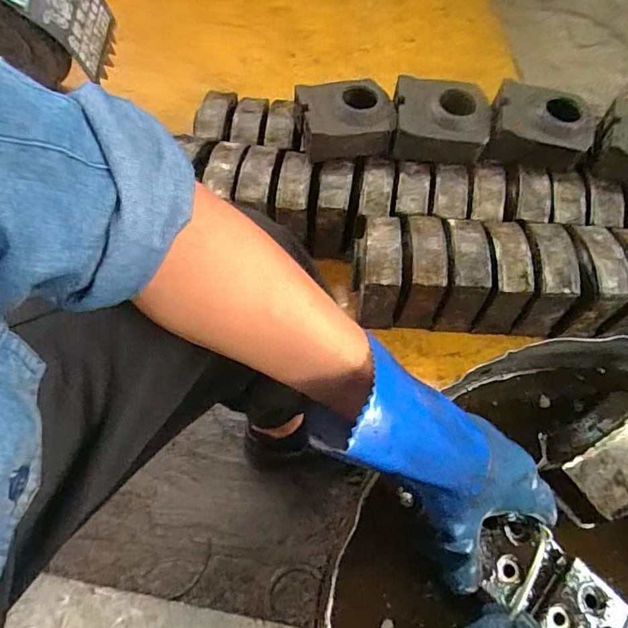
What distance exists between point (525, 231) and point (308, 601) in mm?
727

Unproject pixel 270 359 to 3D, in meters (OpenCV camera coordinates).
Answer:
(-0.030, 0.031, 0.326)

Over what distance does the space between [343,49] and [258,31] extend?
27.2 cm

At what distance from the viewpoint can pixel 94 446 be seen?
38.3cm

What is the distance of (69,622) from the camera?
69.2cm

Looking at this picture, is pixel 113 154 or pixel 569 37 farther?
pixel 569 37

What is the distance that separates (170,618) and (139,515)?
16.0 centimetres

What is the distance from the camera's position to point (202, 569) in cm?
72.9

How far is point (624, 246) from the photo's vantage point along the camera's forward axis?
857 millimetres

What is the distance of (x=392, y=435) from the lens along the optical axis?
0.977 feet

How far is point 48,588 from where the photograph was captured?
0.71 meters

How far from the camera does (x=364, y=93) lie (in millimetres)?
952

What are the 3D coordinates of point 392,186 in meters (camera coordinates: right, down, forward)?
(0.156, -0.253, 0.943)

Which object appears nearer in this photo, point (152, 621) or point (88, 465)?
point (88, 465)

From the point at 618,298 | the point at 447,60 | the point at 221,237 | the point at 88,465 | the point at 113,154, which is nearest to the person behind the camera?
the point at 113,154

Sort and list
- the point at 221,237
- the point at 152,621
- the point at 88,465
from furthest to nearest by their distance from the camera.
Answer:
1. the point at 152,621
2. the point at 88,465
3. the point at 221,237

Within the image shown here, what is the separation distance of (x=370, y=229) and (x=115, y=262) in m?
0.66

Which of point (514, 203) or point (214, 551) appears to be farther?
point (514, 203)

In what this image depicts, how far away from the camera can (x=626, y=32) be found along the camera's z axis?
158.7cm

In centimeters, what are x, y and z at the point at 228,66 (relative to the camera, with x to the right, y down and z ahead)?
(-26.3, -76.2, 146.6)

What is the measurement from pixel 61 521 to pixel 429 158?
866 millimetres

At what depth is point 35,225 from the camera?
0.23 m

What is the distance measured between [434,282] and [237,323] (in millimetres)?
593
